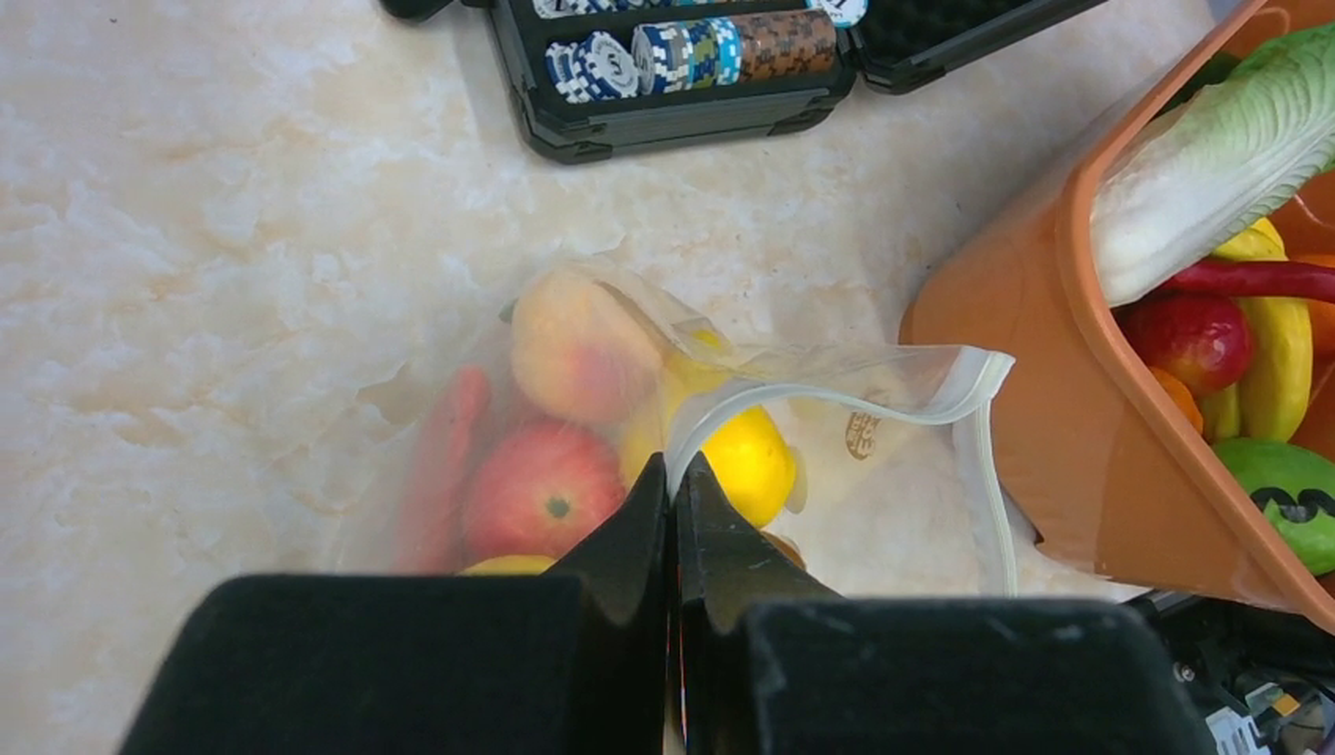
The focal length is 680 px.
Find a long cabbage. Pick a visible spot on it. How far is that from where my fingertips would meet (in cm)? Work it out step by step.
Where the fingertips would meet: at (678, 466), depth ≈ 14.9 cm
Long cabbage: at (1220, 158), depth ≈ 34.1 cm
Forward = object depth - fingertip depth = 34.1 - 14.9 = 19.2 cm
Right of the fingertips ≈ 27.5 cm
Down from the fingertips ≈ -13.1 cm
Total distance = √(forward² + right² + down²) = √(19.2² + 27.5² + (-13.1)²) = 36.0 cm
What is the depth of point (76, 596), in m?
0.298
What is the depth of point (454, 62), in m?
0.404
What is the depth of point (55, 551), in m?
0.299
